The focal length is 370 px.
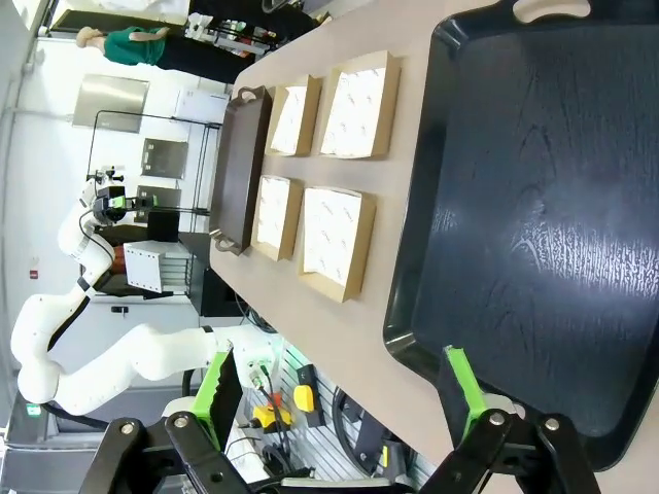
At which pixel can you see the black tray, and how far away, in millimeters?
[536,206], 288 millimeters

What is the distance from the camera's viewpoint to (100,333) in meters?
3.687

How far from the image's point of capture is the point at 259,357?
978 mm

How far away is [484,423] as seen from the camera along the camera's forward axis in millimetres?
86

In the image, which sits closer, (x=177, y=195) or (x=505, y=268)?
(x=505, y=268)

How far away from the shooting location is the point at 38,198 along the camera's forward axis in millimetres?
2908

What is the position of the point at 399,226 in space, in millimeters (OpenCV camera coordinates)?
(76, -33, 435)

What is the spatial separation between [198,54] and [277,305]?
2.374 meters

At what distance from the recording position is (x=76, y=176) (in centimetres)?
310.4

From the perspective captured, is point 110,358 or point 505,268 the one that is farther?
point 110,358

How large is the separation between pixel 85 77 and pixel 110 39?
1627mm

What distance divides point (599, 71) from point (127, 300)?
445.3 cm

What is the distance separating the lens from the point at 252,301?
2.603ft

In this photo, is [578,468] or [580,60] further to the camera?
[580,60]

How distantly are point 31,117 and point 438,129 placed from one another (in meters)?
4.083

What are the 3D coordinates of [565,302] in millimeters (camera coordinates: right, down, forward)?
(188, 38, 263)

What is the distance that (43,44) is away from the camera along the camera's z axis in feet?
8.254

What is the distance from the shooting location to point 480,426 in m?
0.085
